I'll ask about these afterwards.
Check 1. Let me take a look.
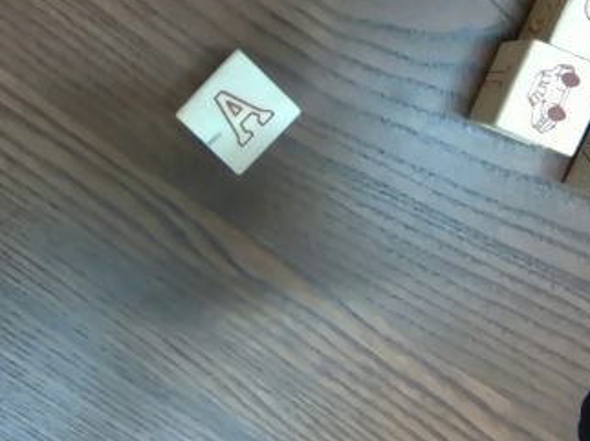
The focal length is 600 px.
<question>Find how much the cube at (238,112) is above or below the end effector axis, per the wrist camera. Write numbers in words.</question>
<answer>Up: one centimetre.</answer>
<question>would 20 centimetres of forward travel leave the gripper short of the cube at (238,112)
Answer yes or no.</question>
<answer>No.</answer>
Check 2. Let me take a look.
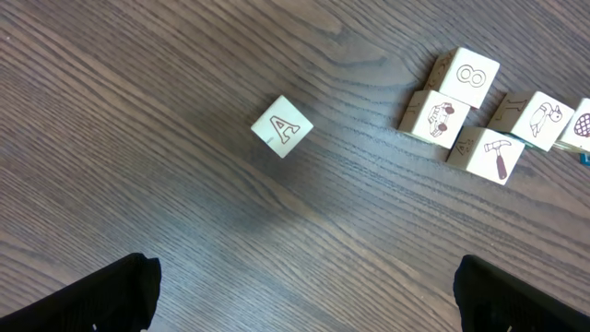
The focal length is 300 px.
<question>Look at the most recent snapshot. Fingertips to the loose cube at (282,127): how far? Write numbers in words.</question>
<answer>Twelve centimetres.</answer>
